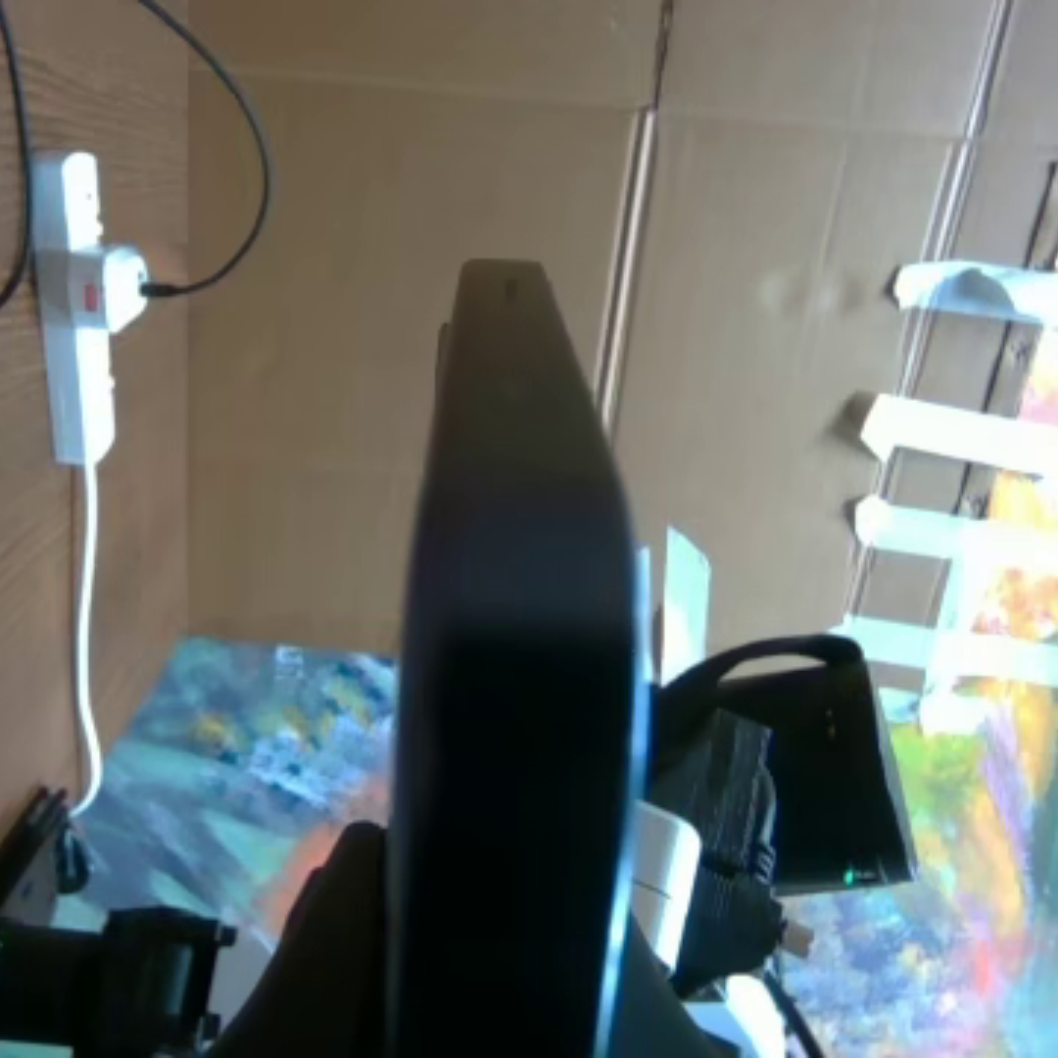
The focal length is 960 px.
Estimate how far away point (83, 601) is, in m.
0.74
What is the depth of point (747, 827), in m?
0.24
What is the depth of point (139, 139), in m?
0.79
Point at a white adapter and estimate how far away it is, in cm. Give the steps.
Position in the image: (86, 274)
Endpoints: (89, 154), (89, 465)
Apparent span = 465 - 154 = 311 px
True span ≈ 21.0 cm
Distance from the camera = focal length × true span / apparent span = 960 × 21.0 / 311 = 64.8 cm
